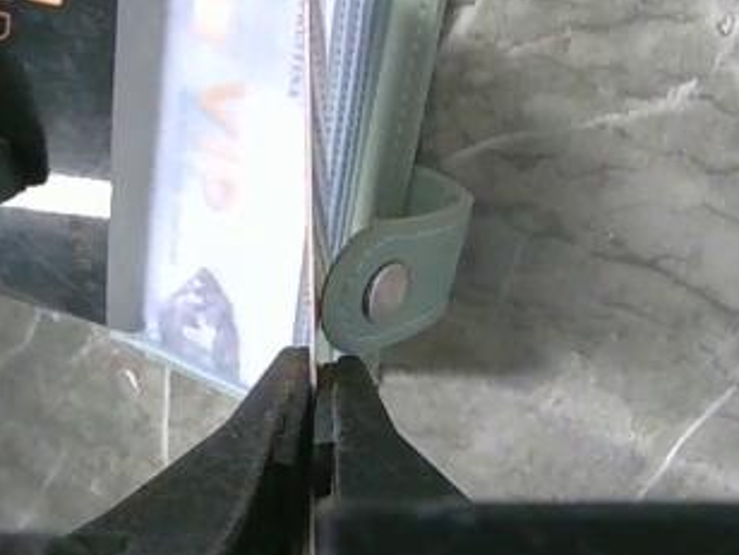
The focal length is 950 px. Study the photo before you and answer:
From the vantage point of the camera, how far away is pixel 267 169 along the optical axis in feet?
0.59

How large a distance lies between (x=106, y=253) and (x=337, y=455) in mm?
123

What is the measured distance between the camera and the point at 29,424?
0.26 meters

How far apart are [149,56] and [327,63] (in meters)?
0.04

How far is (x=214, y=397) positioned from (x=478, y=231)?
81mm

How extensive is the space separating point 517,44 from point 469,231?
0.115 feet

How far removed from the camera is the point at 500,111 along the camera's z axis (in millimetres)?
166

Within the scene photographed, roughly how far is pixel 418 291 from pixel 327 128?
0.03m

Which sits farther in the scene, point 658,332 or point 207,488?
point 658,332

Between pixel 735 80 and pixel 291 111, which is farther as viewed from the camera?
pixel 291 111

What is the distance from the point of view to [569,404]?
17.3 centimetres

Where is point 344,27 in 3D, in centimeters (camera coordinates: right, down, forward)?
(-0.4, -4.4, 16.6)

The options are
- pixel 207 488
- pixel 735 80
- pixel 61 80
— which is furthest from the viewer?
pixel 61 80

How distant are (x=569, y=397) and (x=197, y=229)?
8.1 centimetres

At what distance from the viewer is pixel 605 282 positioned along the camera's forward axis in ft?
0.54

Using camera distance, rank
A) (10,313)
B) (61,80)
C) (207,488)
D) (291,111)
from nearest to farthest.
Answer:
(207,488) < (291,111) < (61,80) < (10,313)

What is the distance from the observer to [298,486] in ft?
0.31

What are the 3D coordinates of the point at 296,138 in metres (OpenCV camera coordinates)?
(-0.014, -0.026, 0.176)

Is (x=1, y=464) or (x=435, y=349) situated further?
(x=1, y=464)

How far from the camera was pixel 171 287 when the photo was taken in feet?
0.66

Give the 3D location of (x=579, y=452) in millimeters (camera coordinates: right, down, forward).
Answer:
(39, 32, 175)

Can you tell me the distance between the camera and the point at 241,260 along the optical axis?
0.622 feet

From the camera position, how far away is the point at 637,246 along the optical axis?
0.16m
